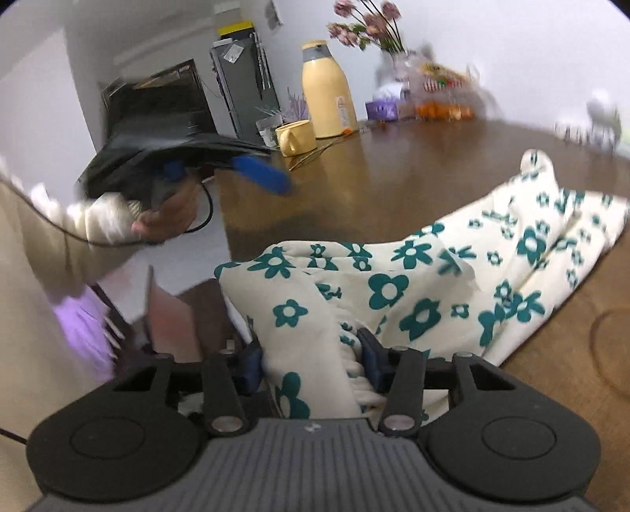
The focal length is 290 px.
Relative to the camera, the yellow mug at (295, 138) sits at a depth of 718 mm.
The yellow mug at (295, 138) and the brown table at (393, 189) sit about 436 mm from each other.
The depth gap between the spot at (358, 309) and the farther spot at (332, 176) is 348 mm.
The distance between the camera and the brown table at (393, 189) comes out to 390 mm.
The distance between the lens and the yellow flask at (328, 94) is 785 mm.
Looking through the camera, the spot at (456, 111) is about 750 mm away.
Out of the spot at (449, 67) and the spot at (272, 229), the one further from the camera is the spot at (449, 67).
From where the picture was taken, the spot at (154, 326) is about 585 mm away.
